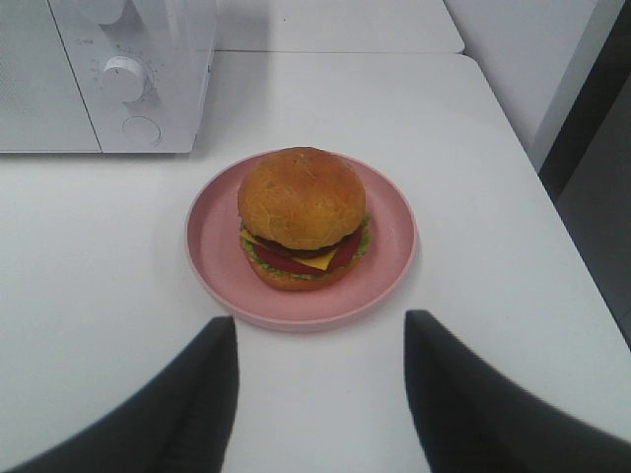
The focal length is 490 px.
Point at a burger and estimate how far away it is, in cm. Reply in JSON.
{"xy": [301, 199], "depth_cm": 36.5}
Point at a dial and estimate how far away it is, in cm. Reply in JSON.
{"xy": [125, 81], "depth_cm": 43.5}
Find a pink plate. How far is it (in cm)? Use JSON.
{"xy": [222, 268], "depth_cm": 42.6}
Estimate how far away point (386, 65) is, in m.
0.685
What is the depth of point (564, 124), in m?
0.573
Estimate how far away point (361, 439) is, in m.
0.342
